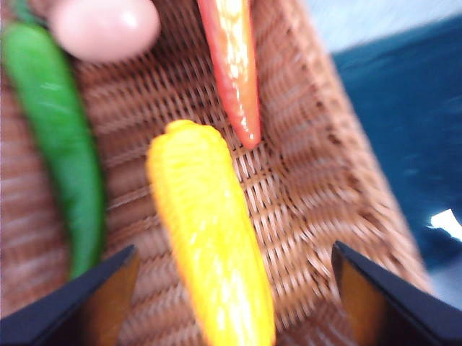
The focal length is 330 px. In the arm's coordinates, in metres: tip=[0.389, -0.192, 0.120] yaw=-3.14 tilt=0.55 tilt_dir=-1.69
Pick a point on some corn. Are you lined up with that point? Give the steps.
Corn: at (210, 237)
Going straight down, the gripper lands at: (232, 248)
Error right in the picture ~ -0.011 m
Error up in the picture ~ 0.006 m
Picture right, in the arm's axes = (cos(yaw), sin(yaw)) = (cos(-3.14), sin(-3.14)) = (-1.000, -0.002)
Picture up, in the arm's axes = (-sin(yaw), cos(yaw)) = (0.002, -1.000)
Move = error right * picture right + error up * picture up = -0.011 * (-1.000, -0.002) + 0.006 * (0.002, -1.000) = (0.011, -0.006) m
New position = tip + move = (0.389, -0.192) + (0.011, -0.006) = (0.400, -0.198) m
Length of the move = sqrt(0.011**2 + (-0.006)**2) = 0.013 m
Lined up (within 0.02 m)? 0.013 < 0.02, so yes
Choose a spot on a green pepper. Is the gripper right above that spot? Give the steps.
Green pepper: at (60, 137)
Going straight down, the gripper lands at: (232, 248)
Error right in the picture ~ -0.095 m
Error up in the picture ~ 0.061 m
Picture right, in the arm's axes = (cos(yaw), sin(yaw)) = (cos(-3.14), sin(-3.14)) = (-1.000, -0.002)
Picture up, in the arm's axes = (-sin(yaw), cos(yaw)) = (0.002, -1.000)
Move = error right * picture right + error up * picture up = -0.095 * (-1.000, -0.002) + 0.061 * (0.002, -1.000) = (0.095, -0.061) m
New position = tip + move = (0.389, -0.192) + (0.095, -0.061) = (0.484, -0.253) m
Length of the move = sqrt(0.095**2 + (-0.061)**2) = 0.113 m
Lined up (within 0.02 m)? 0.113 >= 0.02, so no
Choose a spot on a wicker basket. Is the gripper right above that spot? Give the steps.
Wicker basket: at (310, 187)
Going straight down, the gripper lands at: (232, 248)
Error right in the picture ~ 0.050 m
Error up in the picture ~ 0.036 m
Picture right, in the arm's axes = (cos(yaw), sin(yaw)) = (cos(-3.14), sin(-3.14)) = (-1.000, -0.002)
Picture up, in the arm's axes = (-sin(yaw), cos(yaw)) = (0.002, -1.000)
Move = error right * picture right + error up * picture up = 0.050 * (-1.000, -0.002) + 0.036 * (0.002, -1.000) = (-0.050, -0.036) m
New position = tip + move = (0.389, -0.192) + (-0.050, -0.036) = (0.339, -0.228) m
Length of the move = sqrt((-0.050)**2 + (-0.036)**2) = 0.062 m
Lined up (within 0.02 m)? 0.062 >= 0.02, so no
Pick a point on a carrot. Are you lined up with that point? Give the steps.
Carrot: at (231, 65)
Going straight down, the gripper lands at: (232, 248)
Error right in the picture ~ 0.000 m
Error up in the picture ~ 0.105 m
Picture right, in the arm's axes = (cos(yaw), sin(yaw)) = (cos(-3.14), sin(-3.14)) = (-1.000, -0.002)
Picture up, in the arm's axes = (-sin(yaw), cos(yaw)) = (0.002, -1.000)
Move = error right * picture right + error up * picture up = 0.000 * (-1.000, -0.002) + 0.105 * (0.002, -1.000) = (0.000, -0.105) m
New position = tip + move = (0.389, -0.192) + (0.000, -0.105) = (0.389, -0.297) m
Length of the move = sqrt(0.000**2 + (-0.105)**2) = 0.105 m
Lined up (within 0.02 m)? 0.105 >= 0.02, so no
